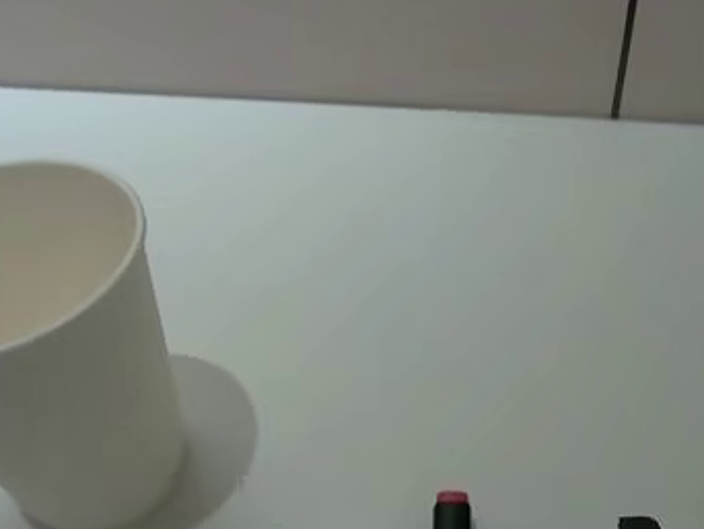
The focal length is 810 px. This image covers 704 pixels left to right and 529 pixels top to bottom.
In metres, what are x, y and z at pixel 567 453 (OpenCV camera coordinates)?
(0.088, 0.078, 0.323)

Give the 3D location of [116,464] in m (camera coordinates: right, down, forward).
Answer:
(-0.079, 0.068, 0.277)

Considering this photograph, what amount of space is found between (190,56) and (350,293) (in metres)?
0.207

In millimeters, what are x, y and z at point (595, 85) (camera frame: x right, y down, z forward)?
(144, -106, 474)

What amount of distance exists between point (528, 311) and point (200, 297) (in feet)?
0.526

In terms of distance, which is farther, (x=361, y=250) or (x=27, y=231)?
(x=361, y=250)

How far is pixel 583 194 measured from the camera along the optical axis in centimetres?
43.9

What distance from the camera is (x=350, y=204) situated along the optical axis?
45.1 centimetres

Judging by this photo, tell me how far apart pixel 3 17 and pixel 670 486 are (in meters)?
0.467

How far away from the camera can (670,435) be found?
324mm

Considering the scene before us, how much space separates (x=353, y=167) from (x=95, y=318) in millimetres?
261

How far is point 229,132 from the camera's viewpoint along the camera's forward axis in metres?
0.507

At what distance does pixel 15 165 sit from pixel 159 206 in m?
0.185

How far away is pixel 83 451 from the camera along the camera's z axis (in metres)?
0.264

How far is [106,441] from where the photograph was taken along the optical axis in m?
0.266

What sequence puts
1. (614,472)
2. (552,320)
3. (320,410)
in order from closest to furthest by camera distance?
1. (614,472)
2. (320,410)
3. (552,320)

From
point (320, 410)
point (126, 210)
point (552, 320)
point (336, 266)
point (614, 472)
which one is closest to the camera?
point (126, 210)

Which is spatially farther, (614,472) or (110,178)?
(614,472)

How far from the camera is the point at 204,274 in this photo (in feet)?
1.381

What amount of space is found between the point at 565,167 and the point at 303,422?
21.8 centimetres

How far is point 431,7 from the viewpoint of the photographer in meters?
0.463

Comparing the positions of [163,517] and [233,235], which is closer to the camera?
[163,517]

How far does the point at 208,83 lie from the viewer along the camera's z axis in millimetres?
530
